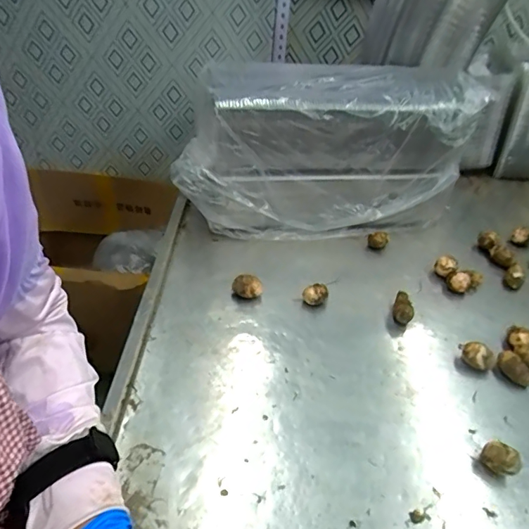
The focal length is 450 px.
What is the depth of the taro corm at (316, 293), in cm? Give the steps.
Edge pixels: (301, 294), (328, 294)
True size ≈ 4.5 cm
Size in pixels = 328 − 301 = 27 px
Distance = focal length × true size / size in pixels = 450 × 4.5 / 27 = 75.0 cm
